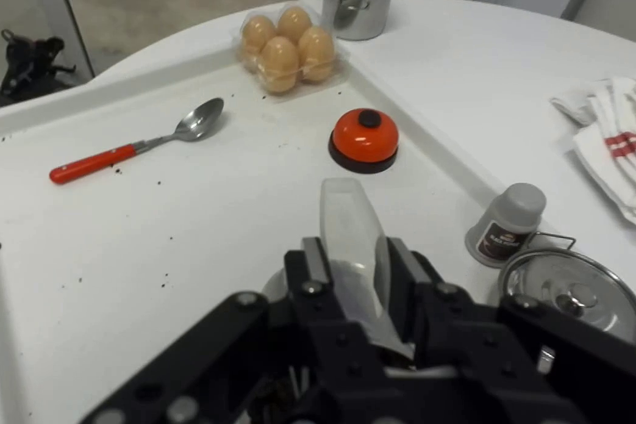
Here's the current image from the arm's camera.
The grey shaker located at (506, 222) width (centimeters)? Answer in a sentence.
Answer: The width of the grey shaker located at (506, 222) is 4.0 cm.
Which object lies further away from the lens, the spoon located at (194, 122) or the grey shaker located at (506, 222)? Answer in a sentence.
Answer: Of the spoon located at (194, 122) and the grey shaker located at (506, 222), the camera is farther from the spoon.
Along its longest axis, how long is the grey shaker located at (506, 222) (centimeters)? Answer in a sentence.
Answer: In the real world, the longest dimension of the grey shaker located at (506, 222) is about 7.7 cm.
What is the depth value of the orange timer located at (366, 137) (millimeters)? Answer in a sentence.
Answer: The z-distance from the camera to the orange timer located at (366, 137) is 431 mm.
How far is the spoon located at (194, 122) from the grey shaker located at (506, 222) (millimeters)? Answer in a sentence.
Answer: The straight-line distance between the spoon located at (194, 122) and the grey shaker located at (506, 222) is 314 mm.
